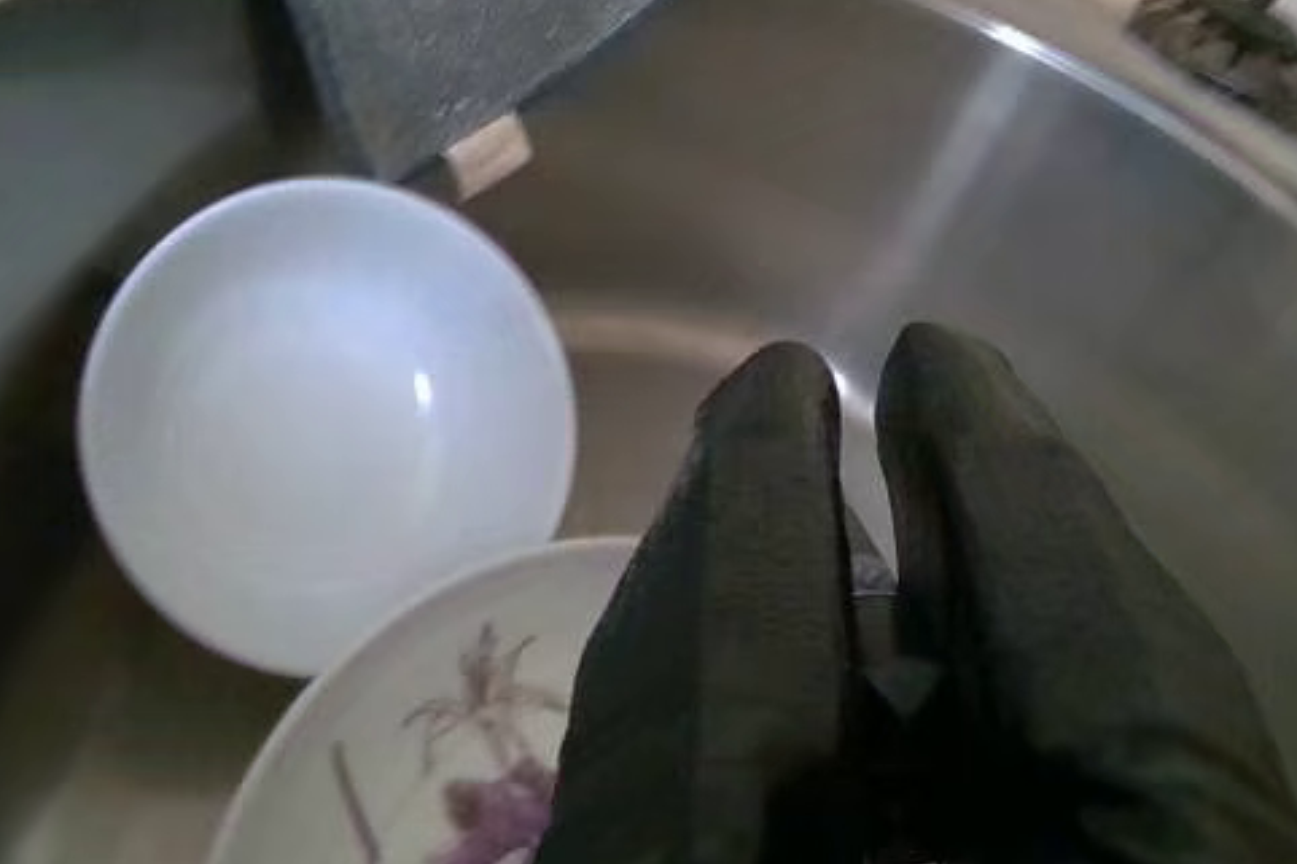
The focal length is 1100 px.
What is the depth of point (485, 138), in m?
0.32
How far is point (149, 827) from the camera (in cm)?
25.0
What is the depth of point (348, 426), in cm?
30.7
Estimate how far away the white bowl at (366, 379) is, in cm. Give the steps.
True span ≈ 12.6 cm
Opposite edges: (102, 532), (531, 285)
Apparent span = √((531 − 102)² + (532 − 285)²) = 495 px
Depth = focal length × true span / apparent span = 1100 × 12.6 / 495 = 28.0 cm
